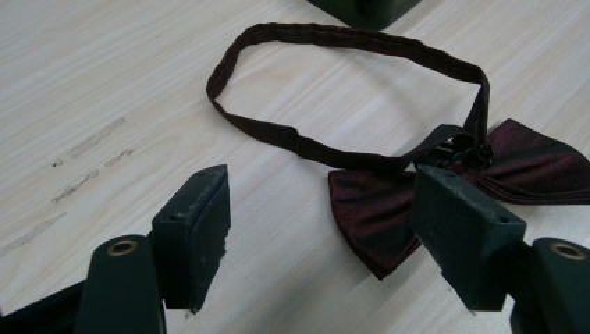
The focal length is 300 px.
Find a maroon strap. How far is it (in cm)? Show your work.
Position in the image: (281, 135)
Edges: (208, 81), (486, 115)
Apparent size = √((486 - 208)² + (115 - 81)²) = 280 px
True size ≈ 15.6 cm
Distance = focal length × true size / apparent size = 300 × 15.6 / 280 = 16.7 cm
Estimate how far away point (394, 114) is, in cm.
18.3
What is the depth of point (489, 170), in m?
0.145
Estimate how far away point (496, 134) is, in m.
0.163
